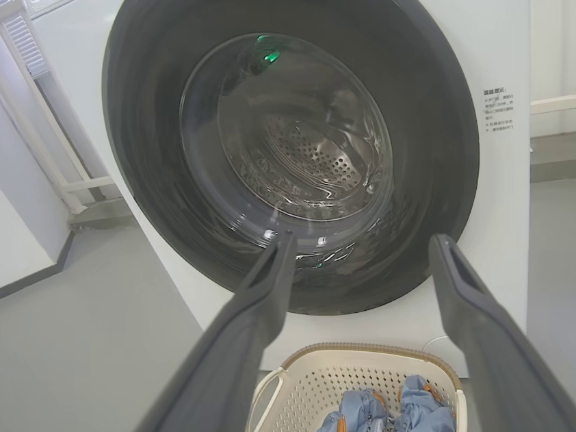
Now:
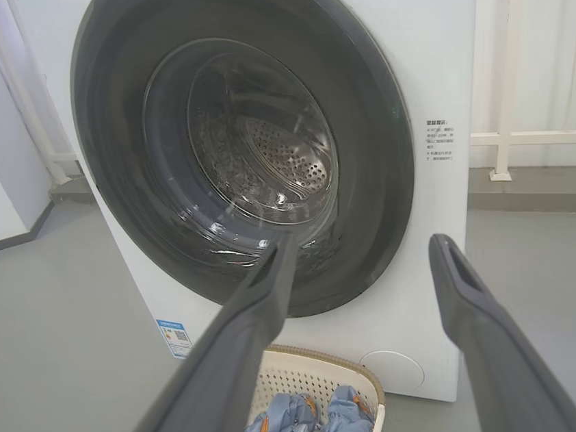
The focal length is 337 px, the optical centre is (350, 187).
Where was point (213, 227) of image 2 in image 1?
[267, 234]
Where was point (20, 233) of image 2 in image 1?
[48, 266]
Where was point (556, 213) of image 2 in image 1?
out of view
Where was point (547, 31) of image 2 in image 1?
out of view
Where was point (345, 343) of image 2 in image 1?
[406, 333]
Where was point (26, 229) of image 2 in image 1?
[52, 261]
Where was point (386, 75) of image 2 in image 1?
[443, 47]
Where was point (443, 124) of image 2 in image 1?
[502, 92]
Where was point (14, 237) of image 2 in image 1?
[42, 270]
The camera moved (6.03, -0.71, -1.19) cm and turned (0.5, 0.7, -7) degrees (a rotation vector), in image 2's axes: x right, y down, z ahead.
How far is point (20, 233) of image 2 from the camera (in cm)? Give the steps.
Match in image 1: (48, 266)
Lens distortion: too large to triangulate
Estimated depth ~ 126.5 cm
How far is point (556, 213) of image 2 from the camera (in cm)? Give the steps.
Match in image 1: out of view, so can't triangulate
Estimated depth ~ 106.0 cm
